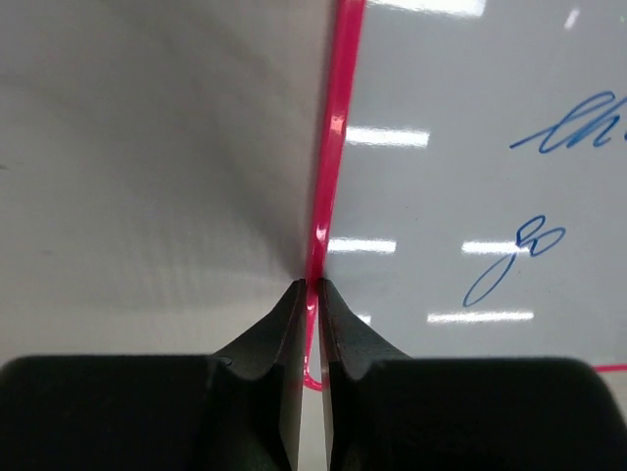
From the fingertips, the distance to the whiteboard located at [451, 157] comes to 0.07 m.
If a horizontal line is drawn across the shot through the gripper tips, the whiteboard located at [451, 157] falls above it.
